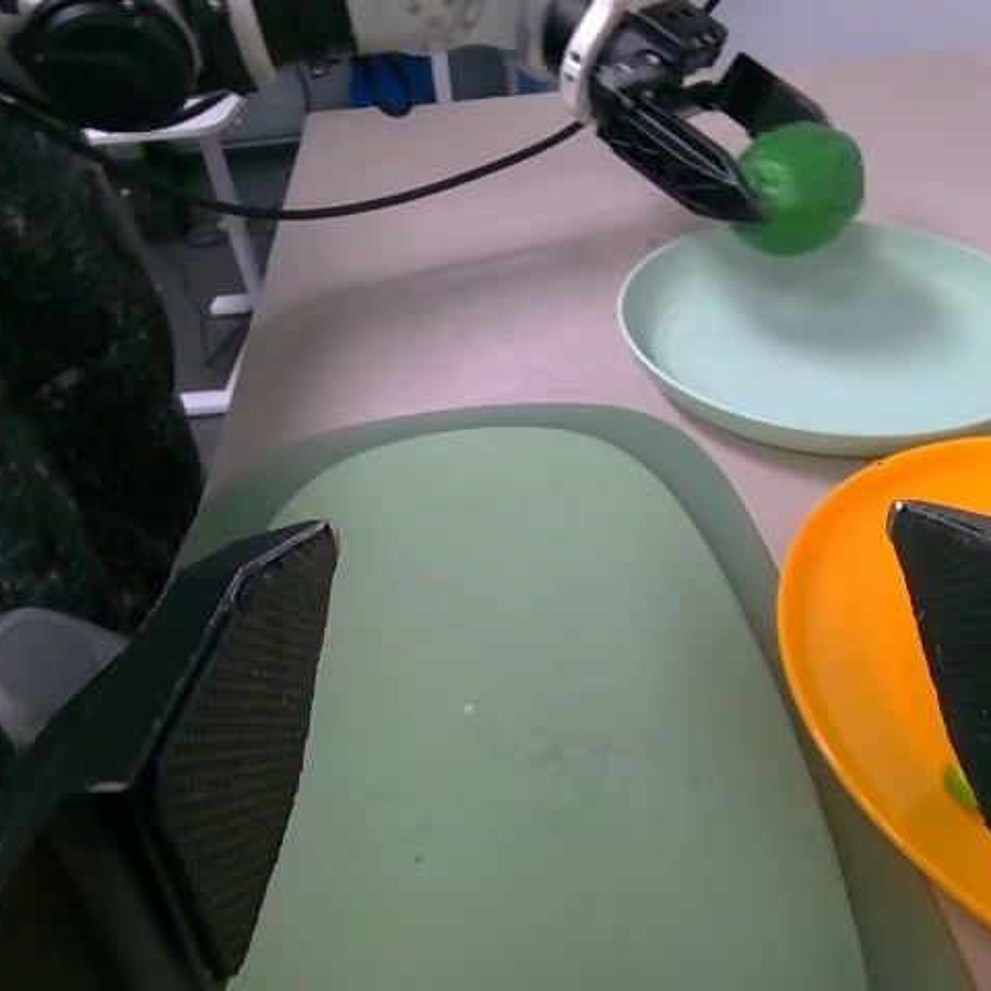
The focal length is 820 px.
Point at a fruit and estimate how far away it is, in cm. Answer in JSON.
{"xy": [800, 182], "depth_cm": 33.8}
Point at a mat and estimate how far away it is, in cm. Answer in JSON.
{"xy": [504, 723], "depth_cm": 24.0}
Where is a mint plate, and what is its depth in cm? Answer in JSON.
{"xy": [859, 352], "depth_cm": 37.2}
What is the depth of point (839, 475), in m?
0.314
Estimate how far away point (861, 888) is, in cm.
19.7
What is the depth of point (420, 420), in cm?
35.3
